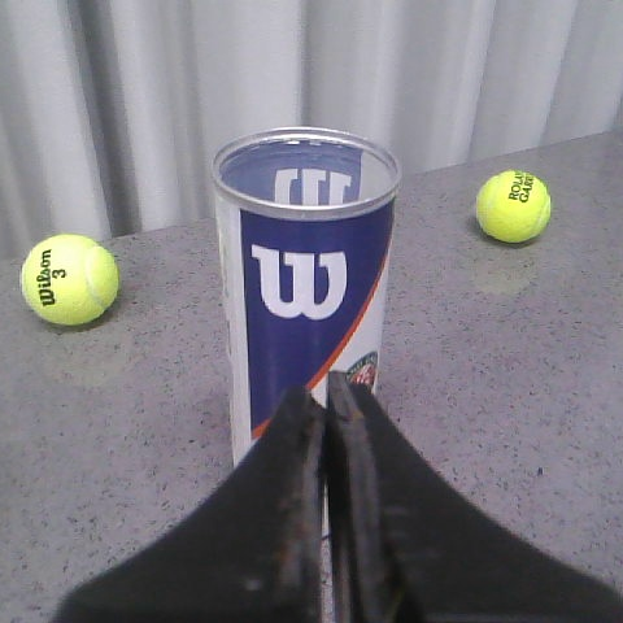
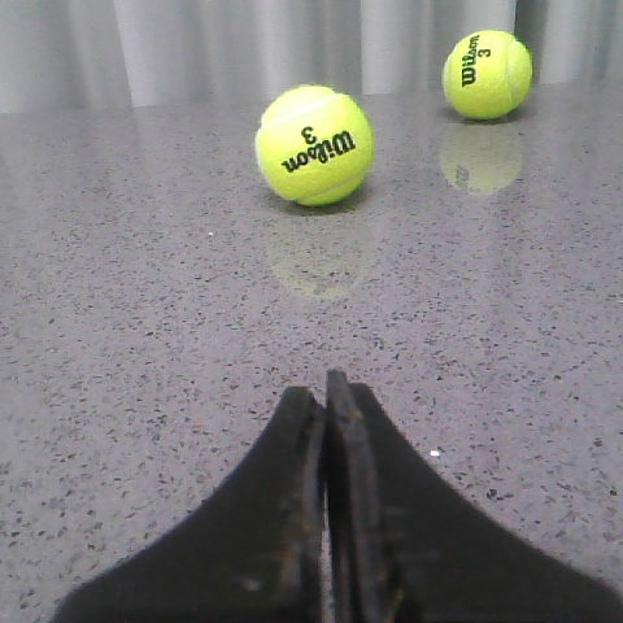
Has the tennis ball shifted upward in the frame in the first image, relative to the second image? no
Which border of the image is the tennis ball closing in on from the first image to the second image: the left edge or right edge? right edge
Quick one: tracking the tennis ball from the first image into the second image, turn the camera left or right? right
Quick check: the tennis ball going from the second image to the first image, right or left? left
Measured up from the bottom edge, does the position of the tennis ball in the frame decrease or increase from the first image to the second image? increase
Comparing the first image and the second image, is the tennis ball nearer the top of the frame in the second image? yes
